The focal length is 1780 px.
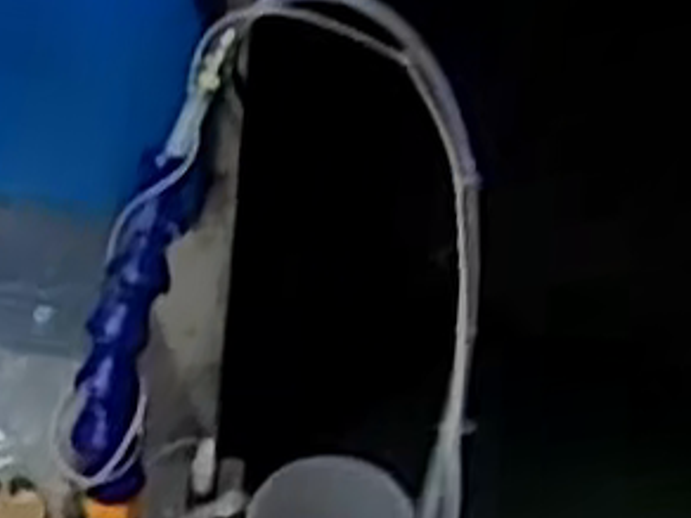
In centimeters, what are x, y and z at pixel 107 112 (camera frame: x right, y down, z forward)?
(-12.3, -7.6, 91.8)

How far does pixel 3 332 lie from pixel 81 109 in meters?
0.211

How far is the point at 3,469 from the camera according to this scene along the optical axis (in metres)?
0.685

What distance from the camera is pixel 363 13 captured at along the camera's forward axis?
2.103ft

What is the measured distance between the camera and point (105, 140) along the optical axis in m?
0.951

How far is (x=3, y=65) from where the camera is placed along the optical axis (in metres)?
0.853

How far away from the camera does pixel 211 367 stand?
89.7 cm

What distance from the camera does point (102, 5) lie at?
2.606 ft

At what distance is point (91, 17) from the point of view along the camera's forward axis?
2.651 ft

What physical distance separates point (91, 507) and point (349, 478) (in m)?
0.135

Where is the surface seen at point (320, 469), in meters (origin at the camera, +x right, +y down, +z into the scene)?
(-0.011, 0.091, 0.771)

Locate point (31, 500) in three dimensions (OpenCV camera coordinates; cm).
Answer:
(-12.0, 9.2, 67.2)

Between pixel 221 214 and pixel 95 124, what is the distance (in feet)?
0.477

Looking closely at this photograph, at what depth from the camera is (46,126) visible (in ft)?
3.062

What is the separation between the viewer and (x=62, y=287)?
0.773 metres
